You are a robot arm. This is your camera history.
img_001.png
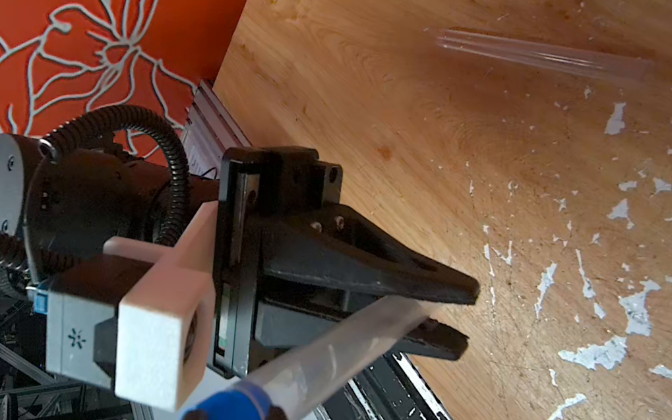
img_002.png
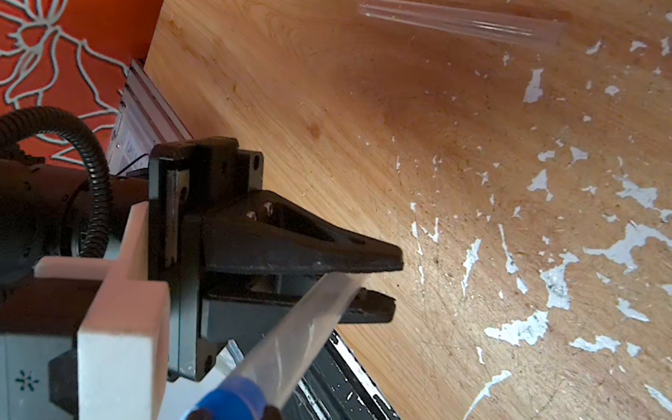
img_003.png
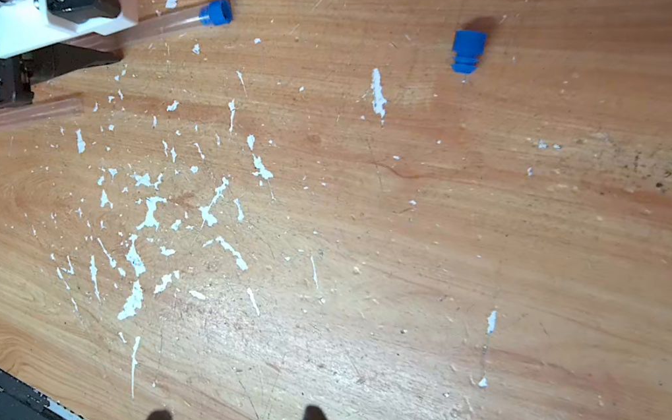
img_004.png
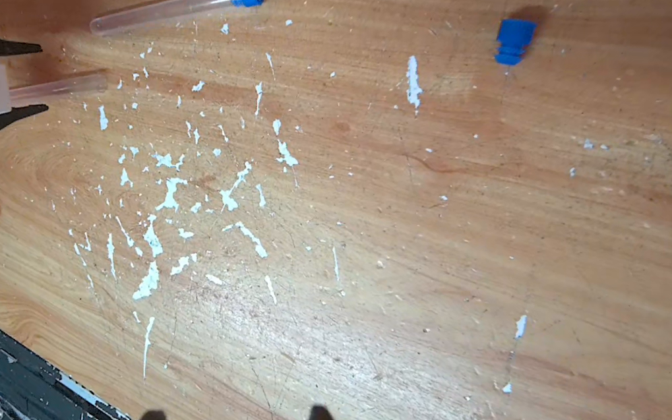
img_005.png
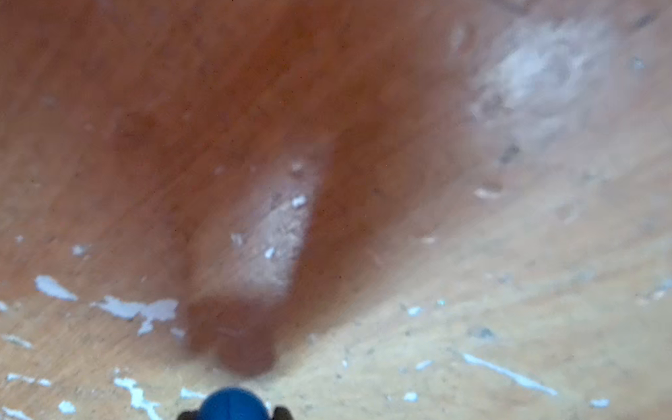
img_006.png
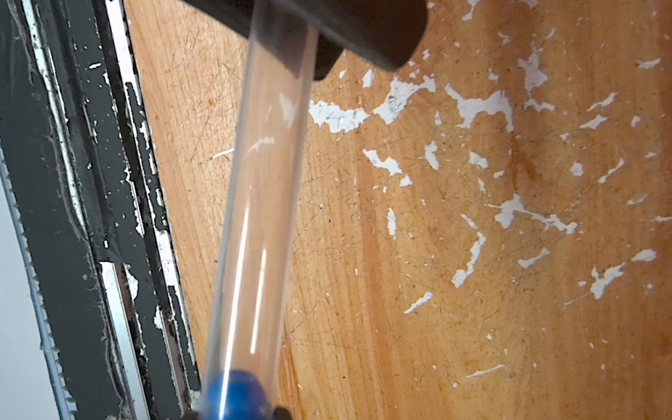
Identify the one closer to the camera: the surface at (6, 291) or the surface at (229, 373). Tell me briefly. the surface at (229, 373)
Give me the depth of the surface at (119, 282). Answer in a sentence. It's roughly 11.5 inches from the lens.
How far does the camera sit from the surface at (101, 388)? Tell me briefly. Roughly 12.4 inches from the viewpoint.
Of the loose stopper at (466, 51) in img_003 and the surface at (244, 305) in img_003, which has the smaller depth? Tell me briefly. Looks like the loose stopper at (466, 51) in img_003.
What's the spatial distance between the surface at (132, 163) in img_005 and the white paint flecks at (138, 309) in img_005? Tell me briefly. Roughly 1.4 inches in a straight line.
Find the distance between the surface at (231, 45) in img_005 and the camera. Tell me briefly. Roughly 2.2 inches.
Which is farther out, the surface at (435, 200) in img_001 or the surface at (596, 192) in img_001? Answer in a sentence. The surface at (435, 200) in img_001 is deeper.
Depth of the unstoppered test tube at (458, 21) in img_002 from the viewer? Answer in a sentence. I'd say 12.3 inches.
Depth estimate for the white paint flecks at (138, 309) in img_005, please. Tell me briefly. Looks like 3.6 inches.
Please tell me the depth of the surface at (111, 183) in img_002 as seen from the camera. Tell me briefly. About 6.5 inches.
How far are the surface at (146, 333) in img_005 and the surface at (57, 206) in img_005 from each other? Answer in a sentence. It's about 1.4 inches.
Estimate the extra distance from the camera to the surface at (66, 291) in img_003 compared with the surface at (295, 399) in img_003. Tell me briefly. Roughly 1.9 inches farther from the camera.
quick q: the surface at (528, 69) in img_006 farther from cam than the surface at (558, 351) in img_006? No
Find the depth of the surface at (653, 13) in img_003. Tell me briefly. Estimated at 10.0 inches.
